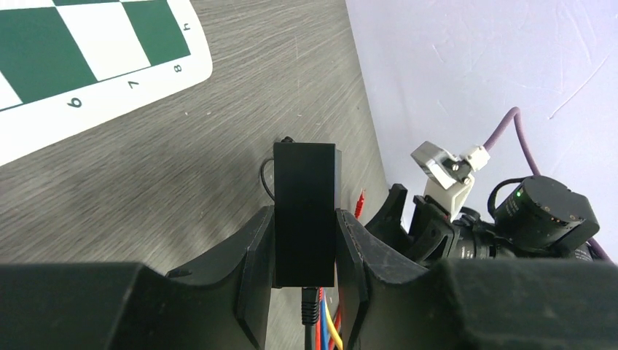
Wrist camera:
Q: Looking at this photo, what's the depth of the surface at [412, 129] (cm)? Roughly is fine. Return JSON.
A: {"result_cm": 65}
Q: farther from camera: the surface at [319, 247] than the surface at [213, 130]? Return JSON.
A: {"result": false}
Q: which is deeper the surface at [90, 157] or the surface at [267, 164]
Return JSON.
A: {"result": "surface at [267, 164]"}
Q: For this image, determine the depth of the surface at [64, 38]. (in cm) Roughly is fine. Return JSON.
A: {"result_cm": 15}
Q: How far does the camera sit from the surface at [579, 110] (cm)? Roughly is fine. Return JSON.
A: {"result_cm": 53}
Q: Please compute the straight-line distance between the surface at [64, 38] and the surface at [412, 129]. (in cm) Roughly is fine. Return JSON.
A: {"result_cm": 60}
